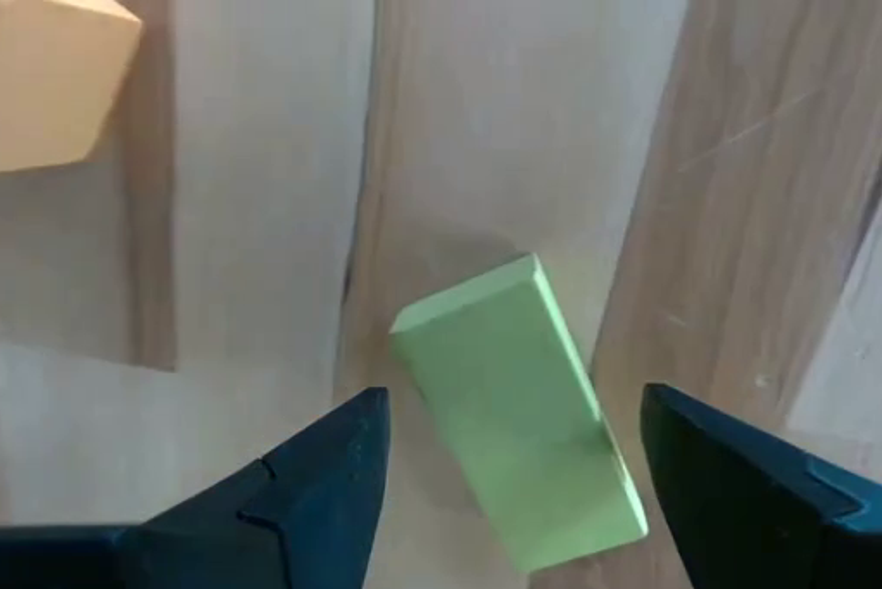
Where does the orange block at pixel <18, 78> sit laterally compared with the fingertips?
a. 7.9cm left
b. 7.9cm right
a
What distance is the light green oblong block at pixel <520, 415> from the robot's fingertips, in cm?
0.5cm
